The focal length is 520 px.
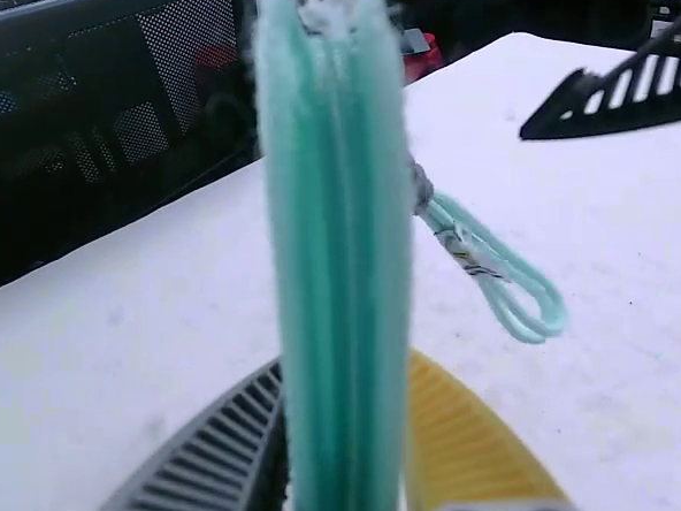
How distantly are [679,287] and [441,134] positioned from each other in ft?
0.889

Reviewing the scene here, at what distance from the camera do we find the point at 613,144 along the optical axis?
0.461 m

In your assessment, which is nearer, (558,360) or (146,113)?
(558,360)

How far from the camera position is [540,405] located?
27.4cm

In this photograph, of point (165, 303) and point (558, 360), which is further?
point (165, 303)

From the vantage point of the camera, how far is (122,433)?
0.995 feet

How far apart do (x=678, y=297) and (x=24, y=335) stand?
445 millimetres

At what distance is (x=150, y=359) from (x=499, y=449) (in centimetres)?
30.2

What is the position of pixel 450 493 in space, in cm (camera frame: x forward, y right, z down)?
(8.2, 1.7, 3.7)

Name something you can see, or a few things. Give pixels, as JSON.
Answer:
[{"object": "black mesh barrier", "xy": [101, 122]}]

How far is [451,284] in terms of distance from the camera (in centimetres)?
35.5

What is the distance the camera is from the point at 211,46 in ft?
1.882

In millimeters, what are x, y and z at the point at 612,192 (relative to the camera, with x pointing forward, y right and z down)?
(406, 212, -49)

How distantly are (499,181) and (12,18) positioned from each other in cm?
41.4

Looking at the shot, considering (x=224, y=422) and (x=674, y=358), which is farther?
(x=674, y=358)

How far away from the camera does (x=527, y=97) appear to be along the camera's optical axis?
560 millimetres

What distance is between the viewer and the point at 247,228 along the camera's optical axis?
44.8 cm

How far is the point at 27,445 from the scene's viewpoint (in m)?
0.307
